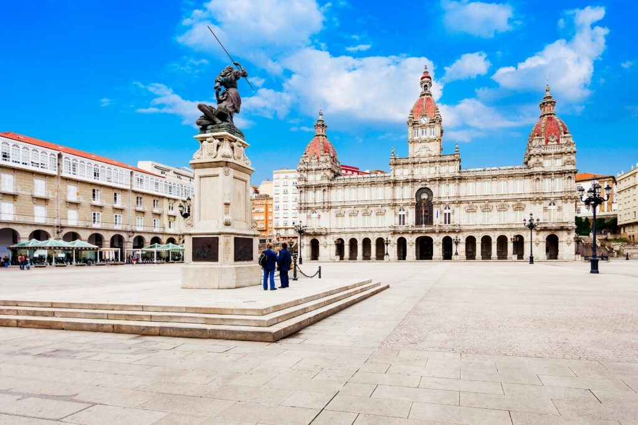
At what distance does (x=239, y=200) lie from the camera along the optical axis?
43.1 ft

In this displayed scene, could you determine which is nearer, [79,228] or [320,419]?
[320,419]

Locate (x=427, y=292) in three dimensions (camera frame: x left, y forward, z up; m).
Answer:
(-3.97, 15.66, -2.95)

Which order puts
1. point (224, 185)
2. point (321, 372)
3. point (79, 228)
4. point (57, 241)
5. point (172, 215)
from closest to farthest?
1. point (321, 372)
2. point (224, 185)
3. point (57, 241)
4. point (79, 228)
5. point (172, 215)

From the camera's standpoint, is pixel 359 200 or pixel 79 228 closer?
pixel 79 228

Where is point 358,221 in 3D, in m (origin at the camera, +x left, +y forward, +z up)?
(-7.03, 75.75, -1.55)

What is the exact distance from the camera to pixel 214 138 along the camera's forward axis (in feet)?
42.2

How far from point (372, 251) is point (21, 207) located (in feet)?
165

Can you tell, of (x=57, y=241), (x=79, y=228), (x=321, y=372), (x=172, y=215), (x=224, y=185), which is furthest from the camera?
(x=172, y=215)

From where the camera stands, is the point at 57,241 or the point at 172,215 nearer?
the point at 57,241

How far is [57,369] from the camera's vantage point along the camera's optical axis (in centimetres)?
572

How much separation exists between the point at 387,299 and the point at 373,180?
63170mm

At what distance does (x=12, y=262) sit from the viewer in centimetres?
4397

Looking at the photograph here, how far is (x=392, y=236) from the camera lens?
2874 inches

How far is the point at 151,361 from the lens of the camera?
6125 millimetres

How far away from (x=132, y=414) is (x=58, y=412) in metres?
0.77

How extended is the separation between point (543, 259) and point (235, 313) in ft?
217

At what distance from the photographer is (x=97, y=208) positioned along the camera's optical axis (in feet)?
174

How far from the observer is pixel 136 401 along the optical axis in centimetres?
461

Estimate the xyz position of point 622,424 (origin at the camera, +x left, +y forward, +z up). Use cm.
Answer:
(-286, 401, -200)

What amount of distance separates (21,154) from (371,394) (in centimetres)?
5074

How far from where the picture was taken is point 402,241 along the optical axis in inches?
2940

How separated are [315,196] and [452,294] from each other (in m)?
64.2
